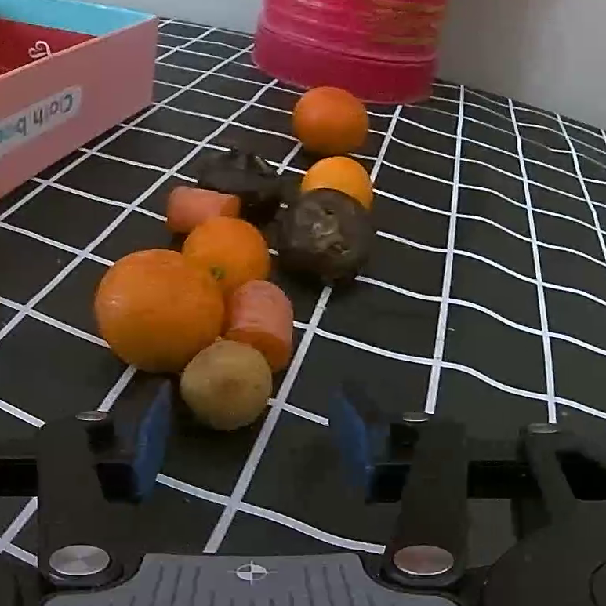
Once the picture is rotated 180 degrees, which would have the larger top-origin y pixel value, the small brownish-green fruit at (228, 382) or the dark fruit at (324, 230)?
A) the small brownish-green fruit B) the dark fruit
B) the dark fruit

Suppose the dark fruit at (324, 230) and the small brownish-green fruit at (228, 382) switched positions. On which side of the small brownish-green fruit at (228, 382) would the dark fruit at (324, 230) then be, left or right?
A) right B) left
B) left

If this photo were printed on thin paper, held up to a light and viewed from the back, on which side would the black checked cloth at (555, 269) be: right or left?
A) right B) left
B) left

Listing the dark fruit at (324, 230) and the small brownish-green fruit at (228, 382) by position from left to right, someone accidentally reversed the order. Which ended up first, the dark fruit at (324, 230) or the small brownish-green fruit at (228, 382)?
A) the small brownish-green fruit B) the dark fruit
B) the dark fruit

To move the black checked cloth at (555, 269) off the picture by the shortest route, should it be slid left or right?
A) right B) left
A) right

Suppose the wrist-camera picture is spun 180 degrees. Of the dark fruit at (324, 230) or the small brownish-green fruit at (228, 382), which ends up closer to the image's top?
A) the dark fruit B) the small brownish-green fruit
B) the small brownish-green fruit

